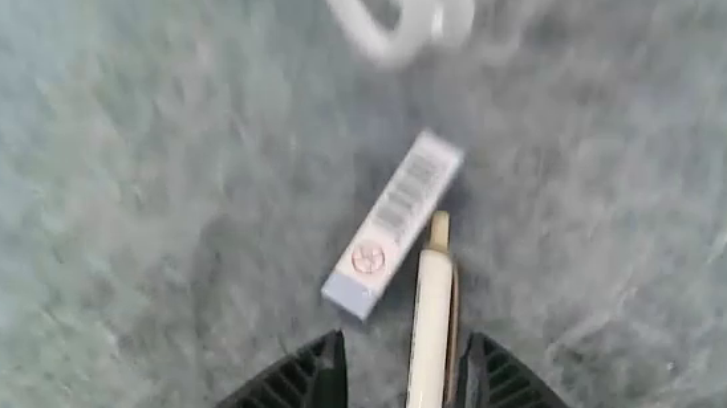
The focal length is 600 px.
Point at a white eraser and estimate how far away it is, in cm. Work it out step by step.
Pixel: (393, 225)
Edges: (342, 307), (446, 141)
Apparent span = √((446 - 342)² + (307 - 141)²) = 196 px
Actual span ≈ 6.1 cm
Distance from the camera = focal length × actual span / apparent span = 600 × 6.1 / 196 = 18.7 cm
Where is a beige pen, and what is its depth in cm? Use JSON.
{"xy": [423, 359], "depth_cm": 17.2}
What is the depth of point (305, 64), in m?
0.211
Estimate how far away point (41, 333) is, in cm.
19.3
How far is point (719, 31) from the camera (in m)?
0.210
